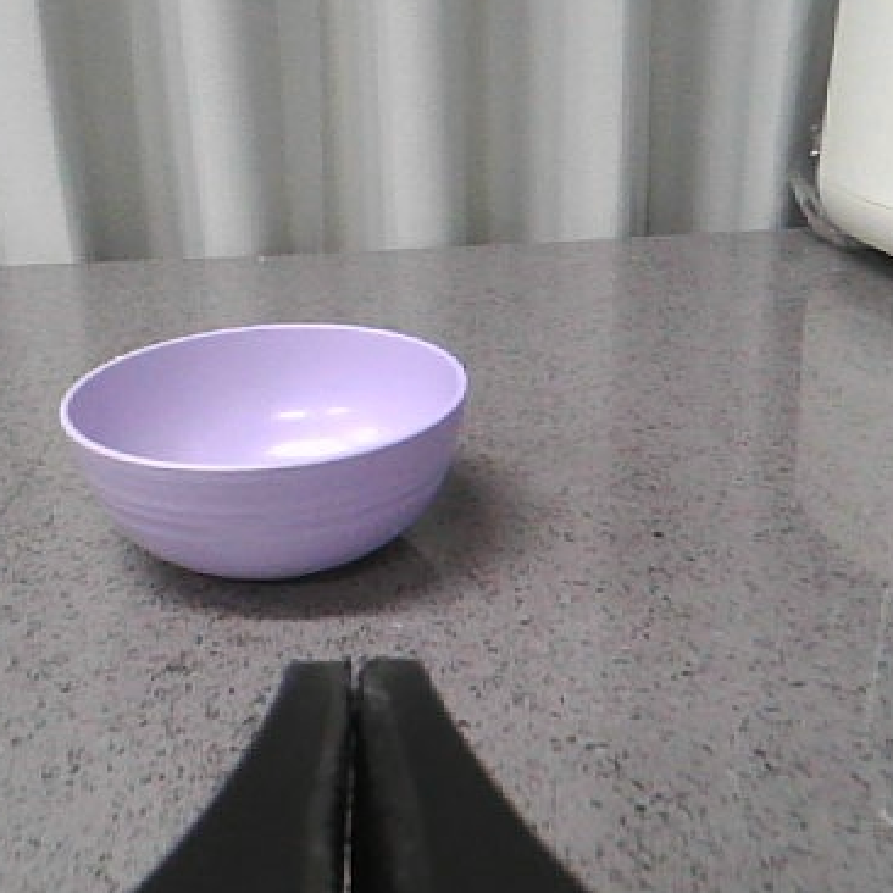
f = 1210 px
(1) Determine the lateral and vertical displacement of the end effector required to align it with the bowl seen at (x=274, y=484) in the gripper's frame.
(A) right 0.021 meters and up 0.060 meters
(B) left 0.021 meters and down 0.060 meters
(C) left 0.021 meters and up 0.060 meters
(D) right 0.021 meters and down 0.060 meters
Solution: (B)
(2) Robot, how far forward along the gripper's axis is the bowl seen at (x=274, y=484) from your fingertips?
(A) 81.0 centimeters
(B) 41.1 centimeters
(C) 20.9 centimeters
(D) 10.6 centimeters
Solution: (C)
